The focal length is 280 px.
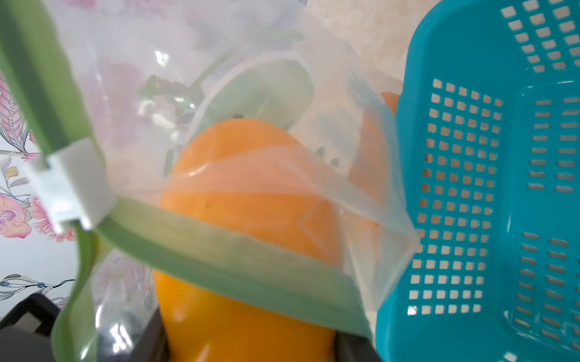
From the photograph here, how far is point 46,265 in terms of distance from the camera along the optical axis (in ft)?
1.673

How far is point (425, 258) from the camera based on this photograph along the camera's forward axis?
0.730ft

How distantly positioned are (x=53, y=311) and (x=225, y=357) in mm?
136

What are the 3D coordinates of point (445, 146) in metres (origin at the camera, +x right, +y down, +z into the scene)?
(0.119, -0.026, 0.223)

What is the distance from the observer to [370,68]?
36.4 centimetres

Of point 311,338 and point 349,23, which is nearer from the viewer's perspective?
point 311,338

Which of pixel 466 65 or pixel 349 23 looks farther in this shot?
pixel 349 23

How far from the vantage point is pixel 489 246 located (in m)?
0.248

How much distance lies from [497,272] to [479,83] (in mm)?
145

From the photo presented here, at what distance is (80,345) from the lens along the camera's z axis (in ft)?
0.288

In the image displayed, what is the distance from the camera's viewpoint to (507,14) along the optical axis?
180mm

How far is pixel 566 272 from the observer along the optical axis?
0.718 feet

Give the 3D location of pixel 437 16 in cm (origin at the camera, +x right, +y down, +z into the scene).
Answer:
(10.2, -10.8, 19.3)

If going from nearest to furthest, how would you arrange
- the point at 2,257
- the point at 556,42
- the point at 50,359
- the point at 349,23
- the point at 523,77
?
the point at 50,359, the point at 556,42, the point at 523,77, the point at 349,23, the point at 2,257

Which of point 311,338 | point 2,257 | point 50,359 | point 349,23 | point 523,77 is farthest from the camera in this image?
point 2,257

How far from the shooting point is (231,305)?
65 mm

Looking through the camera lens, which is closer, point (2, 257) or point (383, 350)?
point (383, 350)

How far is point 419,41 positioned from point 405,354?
0.686 ft

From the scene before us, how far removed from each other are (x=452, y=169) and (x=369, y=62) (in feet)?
0.646

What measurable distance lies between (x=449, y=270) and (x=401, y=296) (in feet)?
0.159

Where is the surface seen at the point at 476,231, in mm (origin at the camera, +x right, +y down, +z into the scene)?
(150, 37, 242)

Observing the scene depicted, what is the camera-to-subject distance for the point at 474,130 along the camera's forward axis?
0.233 meters

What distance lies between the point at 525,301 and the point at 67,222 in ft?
0.985
